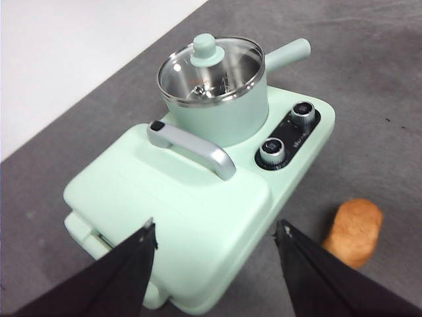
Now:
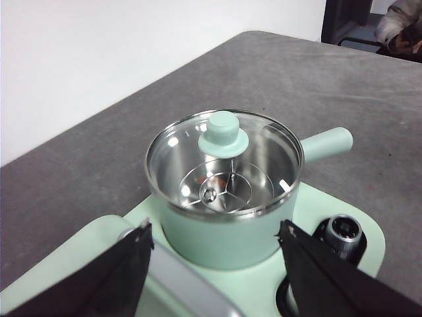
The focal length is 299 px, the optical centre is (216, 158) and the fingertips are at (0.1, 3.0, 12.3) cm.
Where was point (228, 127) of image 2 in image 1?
[207, 43]
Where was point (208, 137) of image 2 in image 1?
[196, 55]
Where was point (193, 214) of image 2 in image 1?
[193, 104]
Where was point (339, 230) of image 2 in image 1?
[299, 111]
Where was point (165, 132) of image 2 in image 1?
[169, 60]
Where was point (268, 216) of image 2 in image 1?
[241, 99]
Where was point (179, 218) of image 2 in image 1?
[186, 111]
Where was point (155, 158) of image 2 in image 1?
[165, 77]
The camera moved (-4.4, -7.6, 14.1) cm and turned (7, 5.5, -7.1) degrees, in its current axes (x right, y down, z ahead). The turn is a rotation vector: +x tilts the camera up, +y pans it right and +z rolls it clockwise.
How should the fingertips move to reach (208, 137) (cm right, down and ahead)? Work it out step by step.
Match in image 1: (196, 55)
Lens distortion: small
With the camera's turn undone = (196, 55) rotated by (-7, -5.5, 7.1) degrees = (179, 90)
Parallax in y = 90 − 137 = -47 px
Pixels from centre = 90 − 158 = -68 px
Depth = (focal length × move down − pixels from centre × move ahead) / parallax = (299 × (-7.6) − (-68) × 14.1) / (-47) = (-2272.4 − (-958.8)) / (-47) = -1313.6 / (-47) = 27.9 cm
Right of the camera = (x − centre x) × depth / focal length = (208 − 216) × 27.9 / 299 = -0.7 cm
Down from the camera = (y − centre y) × depth / focal length = (137 − 158) × 27.9 / 299 = -2.0 cm
Offset = (right, down, depth) − fingertips = (-0.7, -2.0, 27.9) − (0.1, 3.0, 12.3) = (-0.8, -5.0, 15.6) cm
Would closing now pinch that exact spot? no
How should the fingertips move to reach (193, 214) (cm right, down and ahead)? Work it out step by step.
Match in image 1: (193, 104)
Lens distortion: small
With the camera's turn undone = (193, 104) rotated by (-7, -5.5, 7.1) degrees = (169, 136)
Parallax in y = 136 − 214 = -78 px
Pixels from centre = 136 − 158 = -22 px
Depth = (focal length × move down − pixels from centre × move ahead) / parallax = (299 × (-7.6) − (-22) × 14.1) / (-78) = (-2272.4 − (-310.2)) / (-78) = -1962.2 / (-78) = 25.2 cm
Right of the camera = (x − centre x) × depth / focal length = (193 − 216) × 25.2 / 299 = -1.9 cm
Down from the camera = (y − centre y) × depth / focal length = (214 − 158) × 25.2 / 299 = 4.7 cm
Offset = (right, down, depth) − fingertips = (-1.9, 4.7, 25.2) − (0.1, 3.0, 12.3) = (-2.0, 1.7, 12.9) cm
Would closing now pinch that exact spot? no
